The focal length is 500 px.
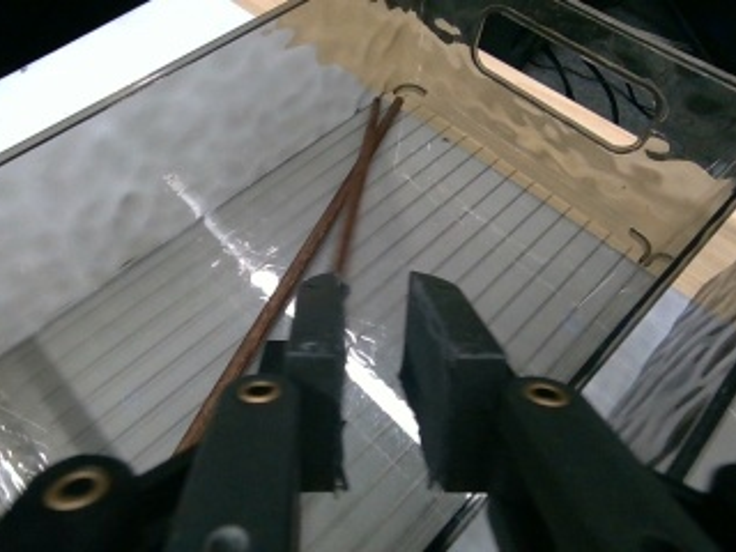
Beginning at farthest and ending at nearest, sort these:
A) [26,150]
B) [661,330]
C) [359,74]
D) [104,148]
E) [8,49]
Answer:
[8,49] > [359,74] > [661,330] > [104,148] > [26,150]

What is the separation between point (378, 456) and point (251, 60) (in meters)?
0.152

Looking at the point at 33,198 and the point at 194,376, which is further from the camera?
the point at 194,376

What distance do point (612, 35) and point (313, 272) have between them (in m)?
0.141

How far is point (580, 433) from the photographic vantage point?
6.3 cm

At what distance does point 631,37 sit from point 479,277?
101mm

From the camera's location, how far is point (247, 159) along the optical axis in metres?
0.218

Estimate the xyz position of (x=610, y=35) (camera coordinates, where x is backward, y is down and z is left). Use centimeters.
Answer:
(-18.8, -8.7, -8.7)

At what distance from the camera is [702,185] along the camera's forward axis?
0.196 metres

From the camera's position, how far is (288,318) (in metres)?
0.196

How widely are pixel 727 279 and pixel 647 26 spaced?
4.640 feet

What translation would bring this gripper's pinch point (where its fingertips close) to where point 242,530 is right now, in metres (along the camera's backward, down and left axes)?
(0.064, 0.019, 0.011)

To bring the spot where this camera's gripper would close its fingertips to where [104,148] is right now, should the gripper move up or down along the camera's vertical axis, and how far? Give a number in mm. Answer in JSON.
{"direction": "up", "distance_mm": 50}

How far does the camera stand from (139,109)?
0.162 metres

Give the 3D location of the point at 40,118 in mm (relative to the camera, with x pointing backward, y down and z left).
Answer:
(-245, -82, 171)

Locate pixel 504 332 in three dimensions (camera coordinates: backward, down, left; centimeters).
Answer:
(-20.1, 2.2, -5.3)

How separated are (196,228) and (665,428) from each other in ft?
0.594

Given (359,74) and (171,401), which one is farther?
(359,74)

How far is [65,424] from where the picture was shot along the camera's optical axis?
171mm

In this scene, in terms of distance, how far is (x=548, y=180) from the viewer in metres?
0.240

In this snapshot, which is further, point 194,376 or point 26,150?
point 194,376

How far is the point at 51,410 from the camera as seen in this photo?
0.567 ft

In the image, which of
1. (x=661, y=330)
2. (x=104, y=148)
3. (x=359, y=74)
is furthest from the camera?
(x=359, y=74)

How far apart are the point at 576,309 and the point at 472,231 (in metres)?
0.053

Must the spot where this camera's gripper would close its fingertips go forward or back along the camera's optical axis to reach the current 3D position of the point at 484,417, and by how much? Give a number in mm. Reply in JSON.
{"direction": "back", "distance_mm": 38}

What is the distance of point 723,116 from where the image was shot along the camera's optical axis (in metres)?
0.178

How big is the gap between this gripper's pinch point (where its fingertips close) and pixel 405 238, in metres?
0.112
